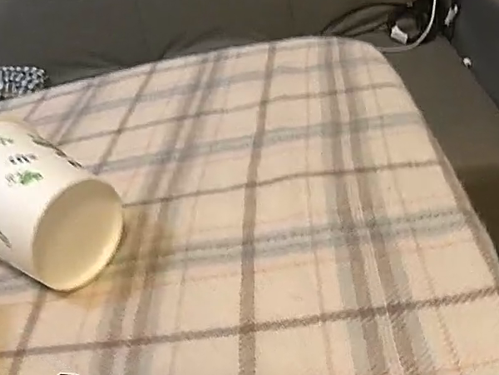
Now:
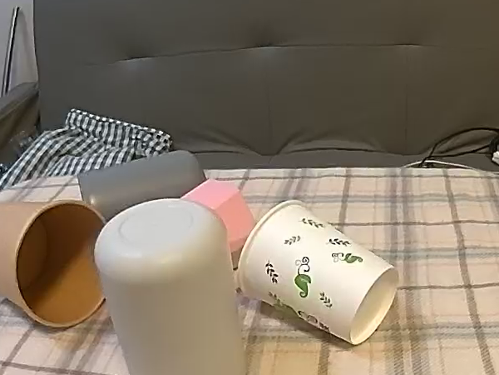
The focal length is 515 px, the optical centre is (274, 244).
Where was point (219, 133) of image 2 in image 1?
[92, 57]
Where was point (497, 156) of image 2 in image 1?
[396, 31]
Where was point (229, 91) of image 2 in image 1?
[95, 11]
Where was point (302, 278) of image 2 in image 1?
out of view
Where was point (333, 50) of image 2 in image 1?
out of view
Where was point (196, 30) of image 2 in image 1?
out of view
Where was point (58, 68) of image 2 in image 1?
out of view
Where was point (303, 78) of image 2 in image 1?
out of view
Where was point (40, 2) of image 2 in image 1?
out of view
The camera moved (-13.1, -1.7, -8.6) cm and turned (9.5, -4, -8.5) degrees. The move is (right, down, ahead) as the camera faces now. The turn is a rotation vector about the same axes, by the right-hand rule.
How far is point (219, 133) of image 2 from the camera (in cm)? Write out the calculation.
Same point in image 1: (92, 57)
Lens distortion: too large to triangulate
Estimated depth ~ 111.3 cm
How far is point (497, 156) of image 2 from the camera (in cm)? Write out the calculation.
Same point in image 1: (396, 31)
Lens distortion: too large to triangulate
Estimated depth ~ 97.7 cm
